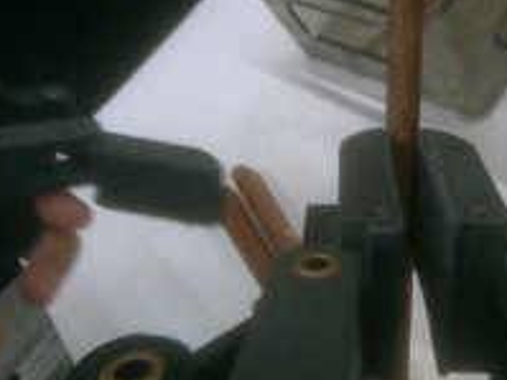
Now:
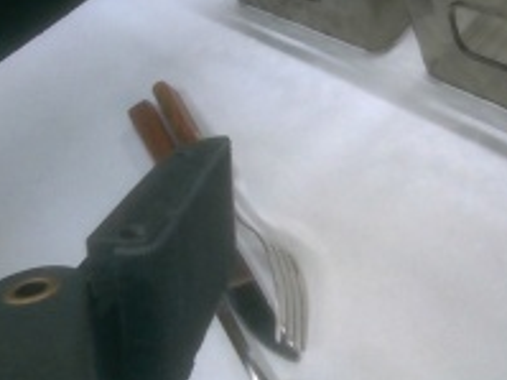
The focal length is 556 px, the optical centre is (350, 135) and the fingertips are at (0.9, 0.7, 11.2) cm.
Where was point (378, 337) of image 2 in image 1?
out of view
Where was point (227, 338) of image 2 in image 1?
out of view
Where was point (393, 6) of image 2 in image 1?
[492, 66]
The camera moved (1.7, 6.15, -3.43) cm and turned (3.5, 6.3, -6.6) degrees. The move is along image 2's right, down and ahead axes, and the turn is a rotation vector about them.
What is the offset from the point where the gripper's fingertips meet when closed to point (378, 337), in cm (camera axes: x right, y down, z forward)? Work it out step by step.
Match in image 1: out of view, so can't triangulate
Depth by eye ≈ 21.6 cm
Right of the camera = (x − centre x) × depth ÷ focal length = (378 − 350) × 21.6 ÷ 556 = 1.1 cm
Down from the camera = (y − centre y) × depth ÷ focal length = (337 − 135) × 21.6 ÷ 556 = 7.8 cm
From the fingertips = (right, down, depth) − fingertips = (1.1, 7.8, 21.6) − (0.9, 0.7, 11.2) = (0.2, 7.1, 10.4) cm
Between the fingers? no
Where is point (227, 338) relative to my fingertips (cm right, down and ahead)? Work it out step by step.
Match in image 1: out of view, so can't triangulate
Depth by eye ≈ 23.6 cm
Right of the camera = (x − centre x) × depth ÷ focal length = (227 − 350) × 23.6 ÷ 556 = -5.2 cm
Down from the camera = (y − centre y) × depth ÷ focal length = (338 − 135) × 23.6 ÷ 556 = 8.6 cm
From the fingertips = (right, down, depth) − fingertips = (-5.2, 8.6, 23.6) − (0.9, 0.7, 11.2) = (-6.1, 7.9, 12.4) cm
Between the fingers? no
